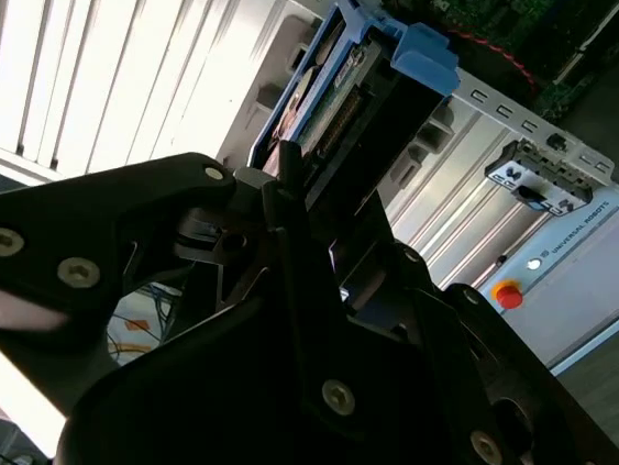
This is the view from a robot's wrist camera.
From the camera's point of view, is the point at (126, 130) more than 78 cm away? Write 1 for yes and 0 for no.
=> 0
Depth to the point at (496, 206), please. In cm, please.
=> Close to 54.1 cm.
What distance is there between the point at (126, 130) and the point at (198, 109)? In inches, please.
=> Around 3.5 in, point to point.
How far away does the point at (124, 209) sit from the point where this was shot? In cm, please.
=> The depth is 8.5 cm.
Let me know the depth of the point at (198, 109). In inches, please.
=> The depth is 18.4 in.
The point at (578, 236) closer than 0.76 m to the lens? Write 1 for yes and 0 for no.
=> 1
